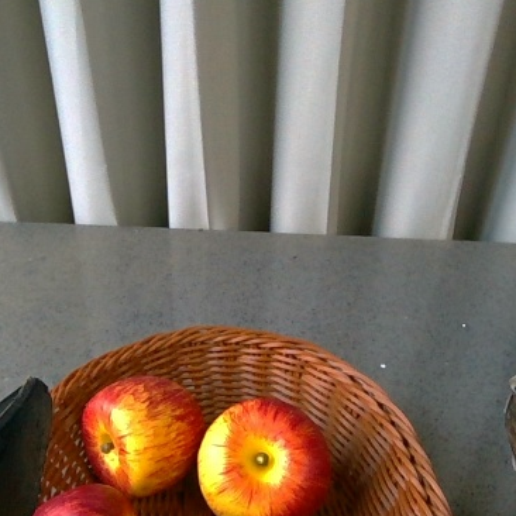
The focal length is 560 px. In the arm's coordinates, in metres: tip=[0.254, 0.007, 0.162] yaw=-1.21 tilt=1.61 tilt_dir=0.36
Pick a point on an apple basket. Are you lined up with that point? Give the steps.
Apple basket: pixel (387, 509)
Where the gripper would land if it went straight down: below the picture
Gap right in the picture ≈ 0.085 m
Gap up in the picture ≈ 0.130 m
Picture right, in the arm's axes = (cos(yaw), sin(yaw)) = (cos(-1.21), sin(-1.21)) = (0.353, -0.936)
Picture up, in the arm's axes = (-sin(yaw), cos(yaw)) = (0.936, 0.353)
Move = gap right × picture right + gap up × picture up = 0.085 × (0.353, -0.936) + 0.130 × (0.936, 0.353) = (0.152, -0.034) m
Target = tip + move = (0.254, 0.007) + (0.152, -0.034) = (0.406, -0.027) m
Distance to move = √(0.152² + (-0.034)²) = 0.156 m
Lined up (within 0.02 m)? 0.156 ≥ 0.02, so no
